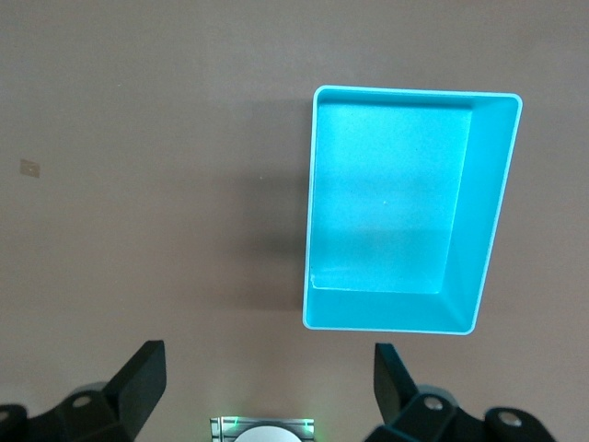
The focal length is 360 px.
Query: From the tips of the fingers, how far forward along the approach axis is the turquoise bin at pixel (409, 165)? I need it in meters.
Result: 0.376
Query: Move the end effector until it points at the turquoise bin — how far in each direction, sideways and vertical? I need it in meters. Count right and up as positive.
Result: (+0.182, +0.102)
